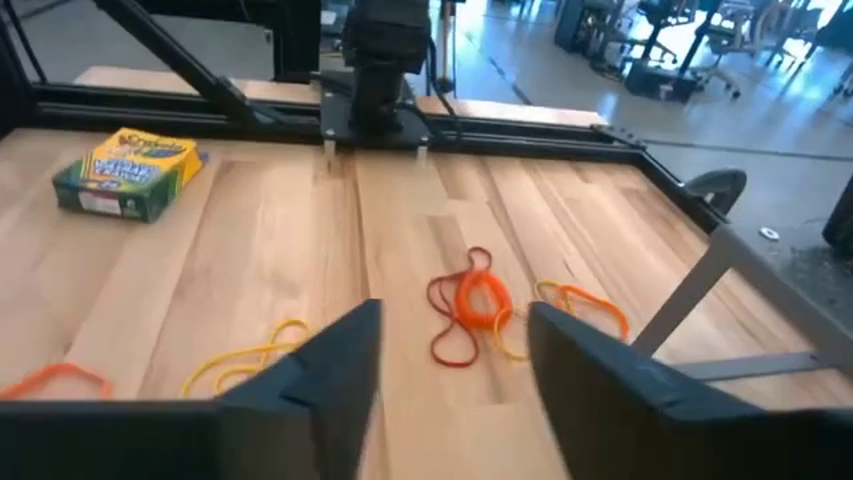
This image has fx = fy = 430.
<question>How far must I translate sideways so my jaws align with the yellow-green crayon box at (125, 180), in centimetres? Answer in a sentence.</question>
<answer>The left/right gap between the gripper fingers and the yellow-green crayon box at (125, 180) measures 25.8 centimetres left.</answer>
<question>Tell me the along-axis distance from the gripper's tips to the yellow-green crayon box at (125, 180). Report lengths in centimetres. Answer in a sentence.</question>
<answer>Counting only the direction the gripper points, the yellow-green crayon box at (125, 180) is ahead of the jaw tips by 25.4 centimetres.</answer>
